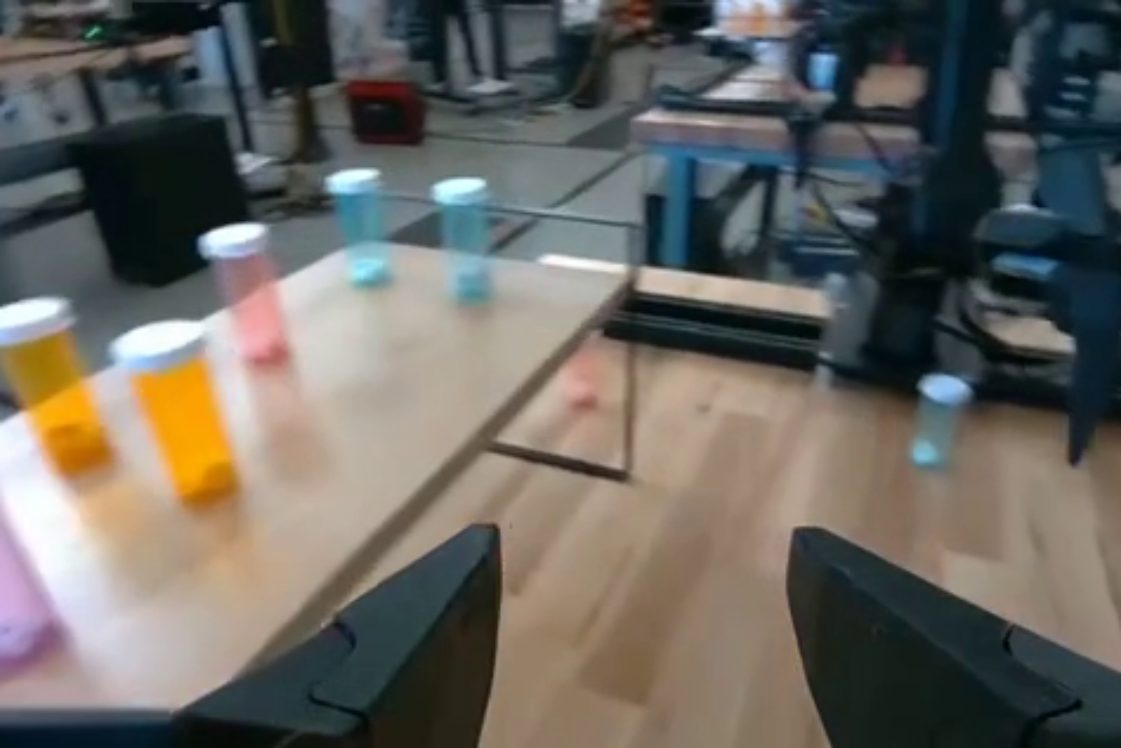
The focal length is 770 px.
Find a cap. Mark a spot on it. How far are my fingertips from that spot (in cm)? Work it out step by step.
Where the fingertips would meet: pixel (660, 565), depth ~ 11.0 cm
Cap: pixel (156, 345), depth ~ 24.7 cm
Ahead = object depth - fingertip depth = 24.7 - 11.0 = 13.7 cm
Right of the fingertips ~ -15.1 cm
Down from the fingertips ~ -4.7 cm
Straight-line distance = sqrt(ahead**2 + right**2 + down**2) = sqrt(13.7**2 + (-15.1)**2 + (-4.7)**2) = 20.9 cm
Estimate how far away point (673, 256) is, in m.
1.773
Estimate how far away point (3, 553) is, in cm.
20.2
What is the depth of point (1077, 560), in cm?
45.2
